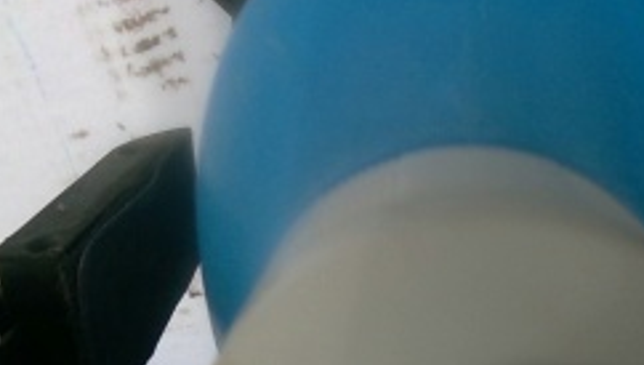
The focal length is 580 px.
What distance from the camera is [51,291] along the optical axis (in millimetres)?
69

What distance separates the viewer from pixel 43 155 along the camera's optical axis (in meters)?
0.31

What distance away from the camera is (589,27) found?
0.07 m

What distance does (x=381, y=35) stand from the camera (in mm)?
65

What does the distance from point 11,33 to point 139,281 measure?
253mm

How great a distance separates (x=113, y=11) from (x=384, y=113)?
0.818 ft

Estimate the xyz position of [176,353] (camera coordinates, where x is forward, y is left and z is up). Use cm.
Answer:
(34.5, 8.2, -9.7)

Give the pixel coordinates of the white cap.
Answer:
[501, 329]

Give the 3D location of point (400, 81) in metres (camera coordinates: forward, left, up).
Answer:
(0.063, -0.009, 0.011)

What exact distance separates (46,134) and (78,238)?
10.25 inches

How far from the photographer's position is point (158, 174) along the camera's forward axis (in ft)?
0.29

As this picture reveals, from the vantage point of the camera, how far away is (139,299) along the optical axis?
0.279 feet

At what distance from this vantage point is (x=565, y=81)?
6.3cm

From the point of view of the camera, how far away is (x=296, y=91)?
72 mm

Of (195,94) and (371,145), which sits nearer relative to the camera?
(371,145)

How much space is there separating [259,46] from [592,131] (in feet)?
0.16

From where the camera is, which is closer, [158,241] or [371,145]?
[371,145]
